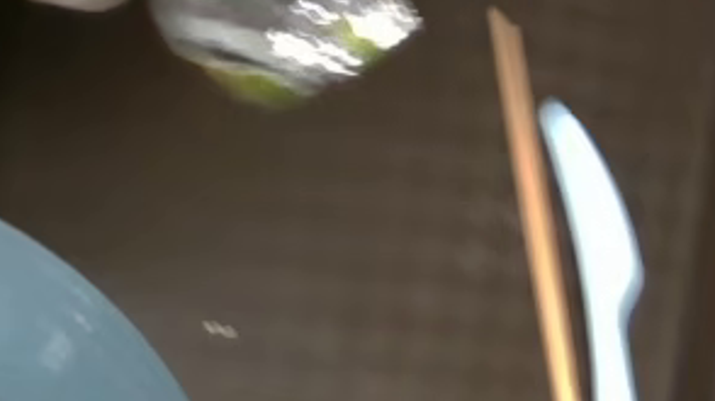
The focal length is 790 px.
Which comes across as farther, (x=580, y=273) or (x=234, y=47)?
(x=580, y=273)

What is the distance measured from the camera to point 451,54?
0.998ft

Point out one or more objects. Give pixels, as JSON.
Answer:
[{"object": "bowl", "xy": [3, 351]}]

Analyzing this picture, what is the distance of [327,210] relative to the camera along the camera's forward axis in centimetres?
28.9

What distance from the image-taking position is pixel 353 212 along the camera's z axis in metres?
0.292

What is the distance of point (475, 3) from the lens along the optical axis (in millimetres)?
307

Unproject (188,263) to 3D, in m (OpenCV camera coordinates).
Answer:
(-0.060, 0.022, 0.272)

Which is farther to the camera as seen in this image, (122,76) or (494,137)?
(494,137)

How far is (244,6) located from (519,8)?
0.108 metres

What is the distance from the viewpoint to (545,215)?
1.025ft

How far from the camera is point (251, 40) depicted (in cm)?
26.6

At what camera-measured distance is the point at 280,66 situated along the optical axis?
0.276m

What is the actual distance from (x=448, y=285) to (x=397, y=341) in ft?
0.093

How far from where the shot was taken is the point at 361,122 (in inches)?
11.55

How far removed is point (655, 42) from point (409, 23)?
9.9 centimetres

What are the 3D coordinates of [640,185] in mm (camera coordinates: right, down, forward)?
(107, -5, 327)

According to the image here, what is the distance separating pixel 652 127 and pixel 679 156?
16 millimetres

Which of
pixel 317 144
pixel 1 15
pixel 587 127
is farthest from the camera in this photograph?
pixel 587 127
